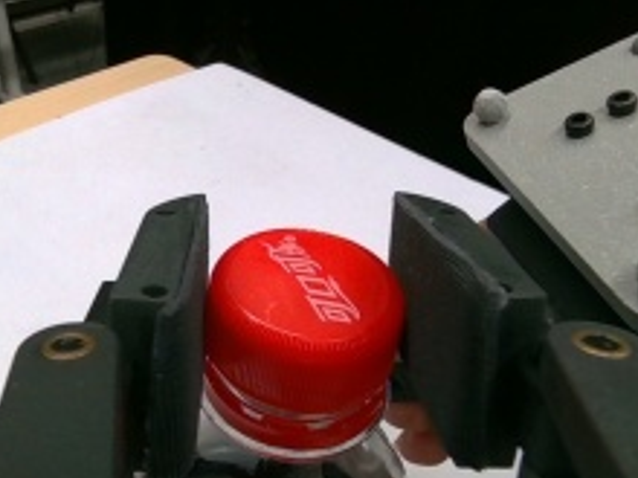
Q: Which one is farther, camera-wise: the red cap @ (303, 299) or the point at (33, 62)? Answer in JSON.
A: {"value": "point at (33, 62)"}
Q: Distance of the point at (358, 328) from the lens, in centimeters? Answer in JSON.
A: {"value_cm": 9.0}
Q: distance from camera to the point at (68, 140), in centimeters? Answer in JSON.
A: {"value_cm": 50.3}
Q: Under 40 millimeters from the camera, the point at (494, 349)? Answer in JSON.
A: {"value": false}
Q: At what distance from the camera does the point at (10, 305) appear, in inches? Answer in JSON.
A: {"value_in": 14.3}
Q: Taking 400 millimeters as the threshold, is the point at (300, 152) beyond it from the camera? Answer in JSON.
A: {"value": true}
